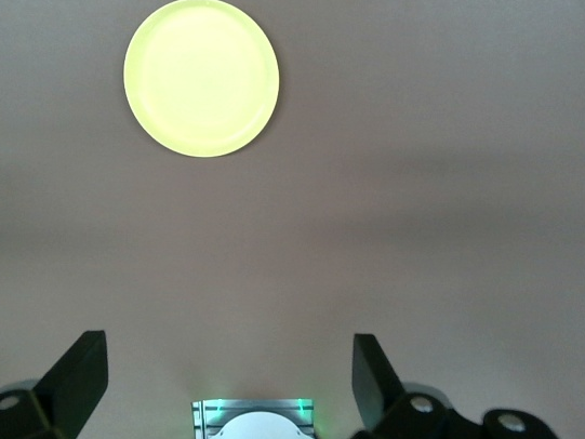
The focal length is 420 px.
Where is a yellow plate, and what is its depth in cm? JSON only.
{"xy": [200, 76], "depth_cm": 50.9}
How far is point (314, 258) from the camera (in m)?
0.592
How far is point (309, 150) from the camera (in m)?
0.543
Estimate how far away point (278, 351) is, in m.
0.642
